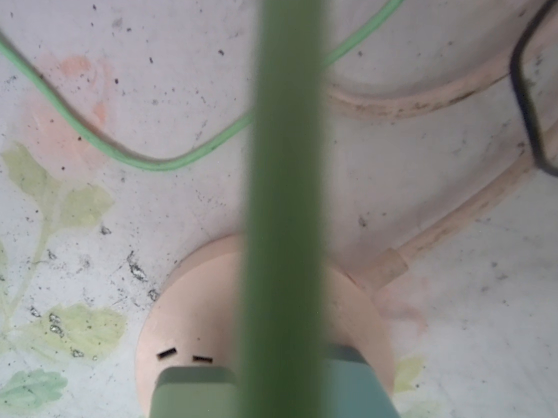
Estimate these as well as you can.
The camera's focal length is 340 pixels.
Measured in 3D, the distance from the surface at (130, 93) to the surface at (280, 3) is 6.6 centimetres.
In this image, the depth of the surface at (175, 126) is roughly 14.0 centimetres.
Measured point to point, the surface at (327, 5) and the surface at (313, 88) are 2.7 centimetres apart.
The z-distance from the camera to the surface at (313, 88) is 14.5 centimetres.
The camera is separated from the surface at (327, 5) by 14.3 centimetres.
The direct distance between the surface at (187, 313) and the surface at (363, 369) works out to 6.3 centimetres.
